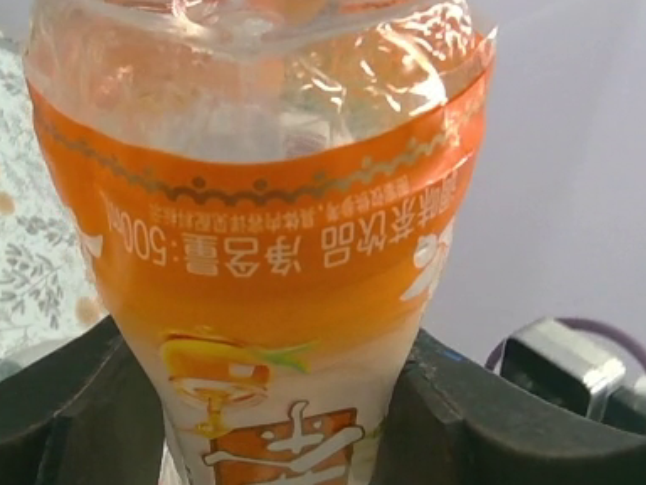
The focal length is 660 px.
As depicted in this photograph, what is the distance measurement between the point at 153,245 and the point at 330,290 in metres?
0.023

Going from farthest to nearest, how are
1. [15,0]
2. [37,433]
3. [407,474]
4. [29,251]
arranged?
1. [15,0]
2. [29,251]
3. [407,474]
4. [37,433]

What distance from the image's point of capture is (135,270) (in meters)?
0.086

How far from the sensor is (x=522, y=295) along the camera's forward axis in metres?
0.796

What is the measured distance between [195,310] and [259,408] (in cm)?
2.2

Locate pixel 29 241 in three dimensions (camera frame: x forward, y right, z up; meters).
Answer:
(0.717, -0.329, 0.001)

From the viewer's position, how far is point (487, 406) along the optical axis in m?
0.089

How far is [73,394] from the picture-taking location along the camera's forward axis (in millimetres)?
86

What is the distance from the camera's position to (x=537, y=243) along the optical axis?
2.594ft

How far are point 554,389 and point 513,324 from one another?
21.44 inches

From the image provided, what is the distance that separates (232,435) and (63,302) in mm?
690

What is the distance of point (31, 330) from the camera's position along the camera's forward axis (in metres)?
0.671

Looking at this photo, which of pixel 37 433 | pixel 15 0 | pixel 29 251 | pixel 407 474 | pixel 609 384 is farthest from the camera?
pixel 15 0

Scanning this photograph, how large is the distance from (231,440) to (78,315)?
27.59 inches

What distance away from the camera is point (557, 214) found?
78.5 cm

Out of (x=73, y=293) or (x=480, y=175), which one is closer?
(x=73, y=293)

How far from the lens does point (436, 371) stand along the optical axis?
103 millimetres

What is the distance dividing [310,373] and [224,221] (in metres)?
0.029

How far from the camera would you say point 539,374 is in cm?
27.6

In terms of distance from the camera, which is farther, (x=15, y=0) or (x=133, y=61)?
(x=15, y=0)

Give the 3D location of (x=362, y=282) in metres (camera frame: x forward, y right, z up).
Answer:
(0.087, 0.005, -0.005)

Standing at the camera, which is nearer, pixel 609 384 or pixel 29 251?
pixel 609 384

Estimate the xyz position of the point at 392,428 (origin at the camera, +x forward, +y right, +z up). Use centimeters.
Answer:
(10.7, 1.1, -2.9)
